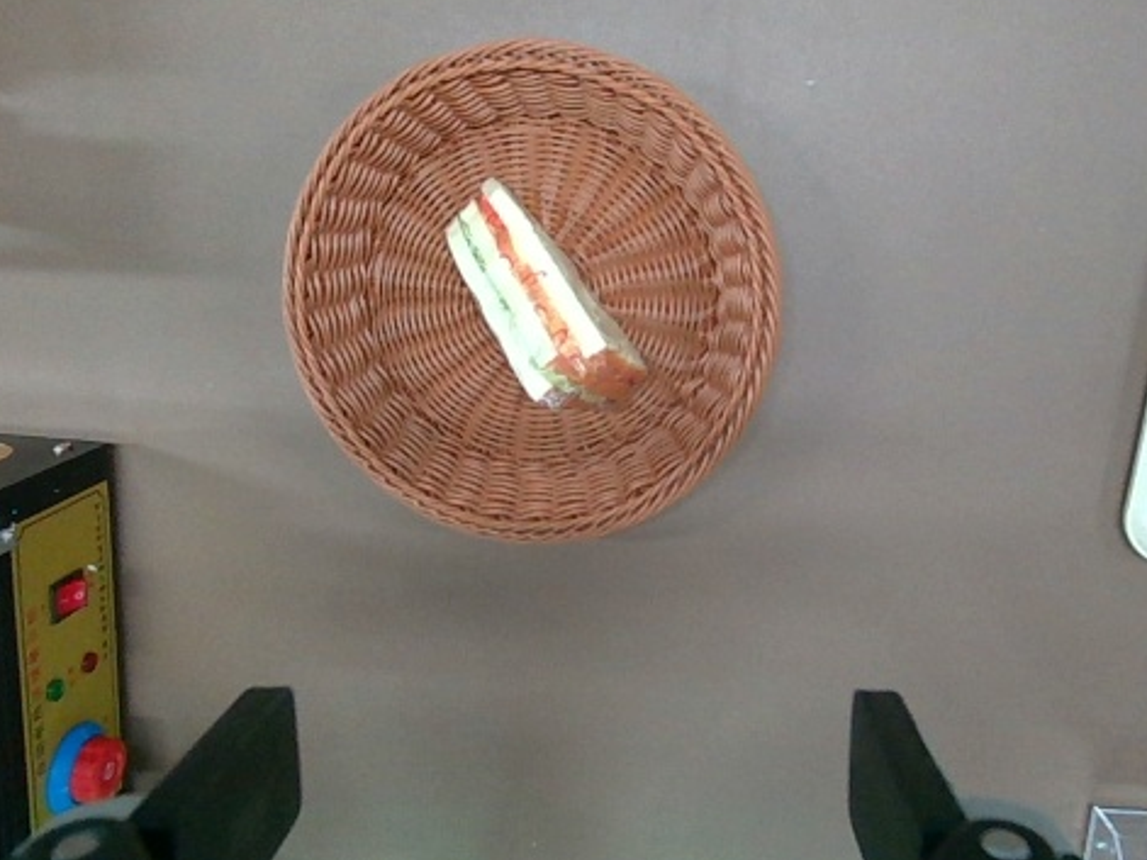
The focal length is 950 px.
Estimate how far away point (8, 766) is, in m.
0.550
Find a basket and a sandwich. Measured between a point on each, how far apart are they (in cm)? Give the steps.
Basket: at (610, 157), depth ~ 57.5 cm
Sandwich: at (566, 352), depth ~ 48.9 cm
Gap across the image ~ 12.5 cm
Depth gap = 57.5 - 48.9 = 8.6 cm
Straight-line distance = sqrt(gap across the image**2 + depth gap**2) = sqrt(12.5**2 + 8.6**2) = 15.2 cm
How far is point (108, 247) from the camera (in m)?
0.606
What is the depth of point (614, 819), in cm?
67.9
